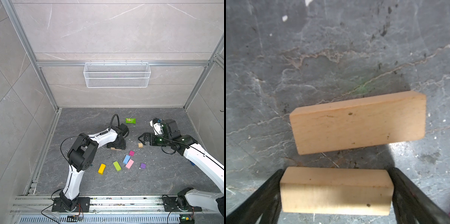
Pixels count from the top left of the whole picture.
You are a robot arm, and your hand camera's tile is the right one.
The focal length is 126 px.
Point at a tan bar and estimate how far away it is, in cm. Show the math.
Pixel: (335, 193)
Opposite edges: (280, 189), (393, 193)
Apparent span = √((393 - 280)² + (193 - 189)²) = 113 px
Physical span ≈ 7.2 cm
Depth = focal length × physical span / apparent span = 126 × 7.2 / 113 = 8.0 cm
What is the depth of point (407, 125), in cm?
7.1
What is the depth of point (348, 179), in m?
0.08
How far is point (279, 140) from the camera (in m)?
0.09
